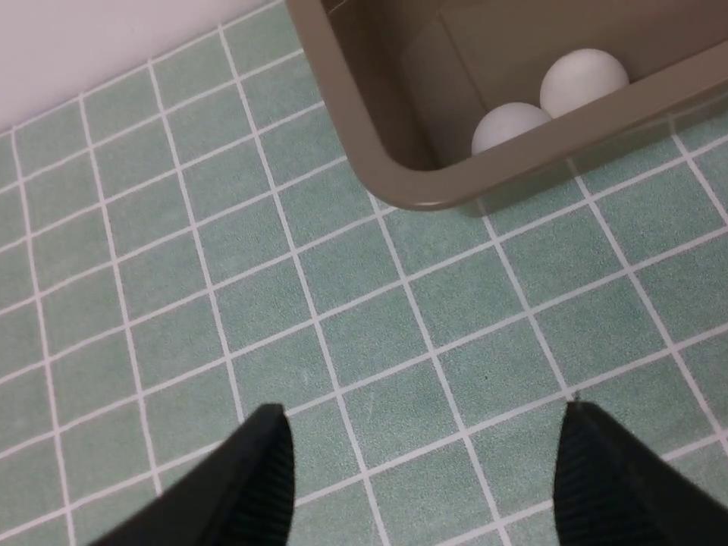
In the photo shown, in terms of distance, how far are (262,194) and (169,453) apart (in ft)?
0.45

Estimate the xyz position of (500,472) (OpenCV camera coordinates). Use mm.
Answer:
(57, 84, 282)

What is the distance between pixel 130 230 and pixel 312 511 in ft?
0.60

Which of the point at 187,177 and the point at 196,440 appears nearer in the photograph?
the point at 196,440

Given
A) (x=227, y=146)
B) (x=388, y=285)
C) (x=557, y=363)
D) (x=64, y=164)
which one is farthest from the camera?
(x=64, y=164)

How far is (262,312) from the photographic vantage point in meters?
0.34

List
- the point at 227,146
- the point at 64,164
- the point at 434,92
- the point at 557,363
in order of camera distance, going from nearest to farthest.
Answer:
the point at 557,363 < the point at 434,92 < the point at 227,146 < the point at 64,164

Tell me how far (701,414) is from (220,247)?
0.24 meters

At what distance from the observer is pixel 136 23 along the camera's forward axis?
40.9 cm

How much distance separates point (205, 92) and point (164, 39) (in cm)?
4.8

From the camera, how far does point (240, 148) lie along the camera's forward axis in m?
0.38

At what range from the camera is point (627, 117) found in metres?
0.23

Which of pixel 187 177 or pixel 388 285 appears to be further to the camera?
pixel 187 177

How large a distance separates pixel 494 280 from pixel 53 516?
237mm

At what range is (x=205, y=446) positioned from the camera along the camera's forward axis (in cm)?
32.6

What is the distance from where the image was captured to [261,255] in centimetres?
35.4

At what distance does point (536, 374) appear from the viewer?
0.960 ft

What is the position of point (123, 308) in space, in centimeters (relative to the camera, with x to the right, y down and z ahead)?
(-12.5, 1.8, 36.7)

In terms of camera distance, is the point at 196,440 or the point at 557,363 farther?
the point at 196,440

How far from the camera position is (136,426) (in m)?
0.34

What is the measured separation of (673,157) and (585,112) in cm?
10.2

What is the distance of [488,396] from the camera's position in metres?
0.29

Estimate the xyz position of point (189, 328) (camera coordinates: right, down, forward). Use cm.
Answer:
(-8.8, 2.8, 35.1)
